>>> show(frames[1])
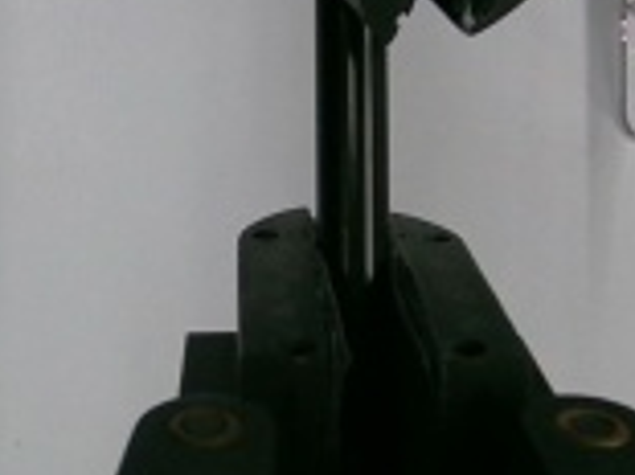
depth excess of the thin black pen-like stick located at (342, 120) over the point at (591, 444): 23 mm
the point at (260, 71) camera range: 217 mm
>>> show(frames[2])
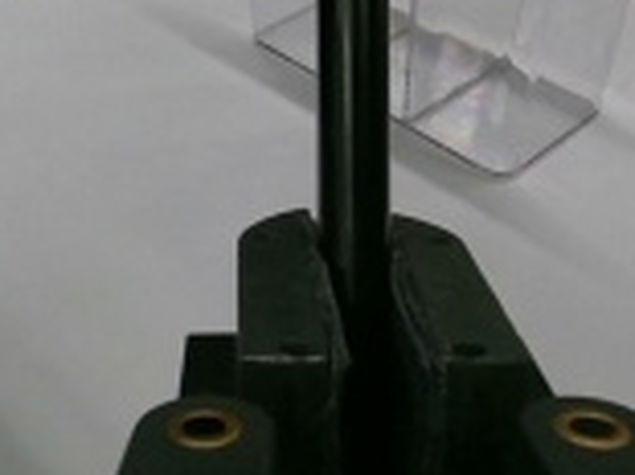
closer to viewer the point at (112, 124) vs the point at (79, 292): The point at (79, 292)
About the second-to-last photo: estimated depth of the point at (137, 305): 196 mm
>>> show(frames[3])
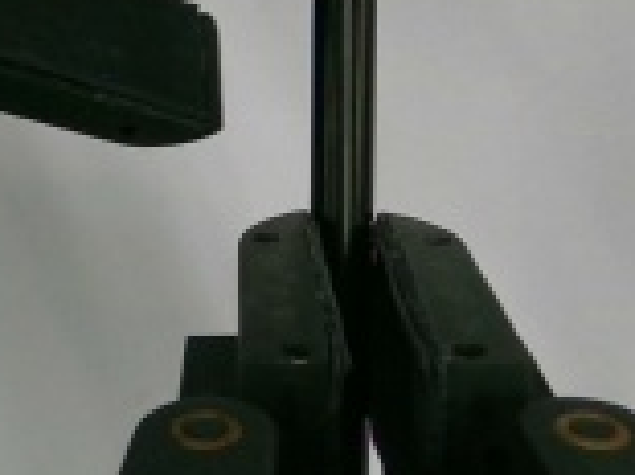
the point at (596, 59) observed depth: 233 mm
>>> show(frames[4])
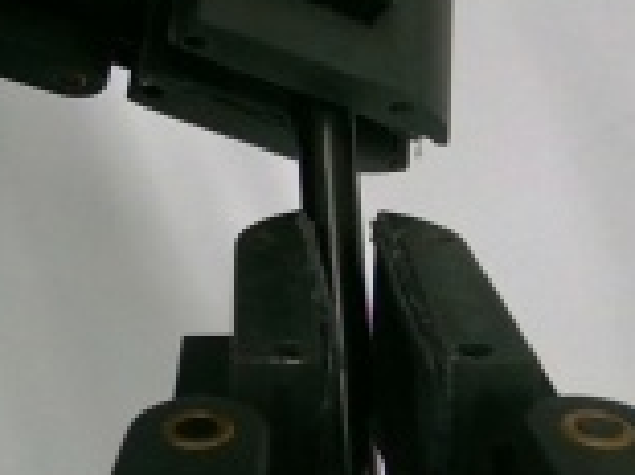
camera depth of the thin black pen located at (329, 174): 97 mm
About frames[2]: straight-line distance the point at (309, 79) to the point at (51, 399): 162 mm
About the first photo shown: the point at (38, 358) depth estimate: 183 mm
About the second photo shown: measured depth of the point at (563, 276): 264 mm
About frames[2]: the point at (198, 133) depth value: 314 mm
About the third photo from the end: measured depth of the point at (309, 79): 337 mm
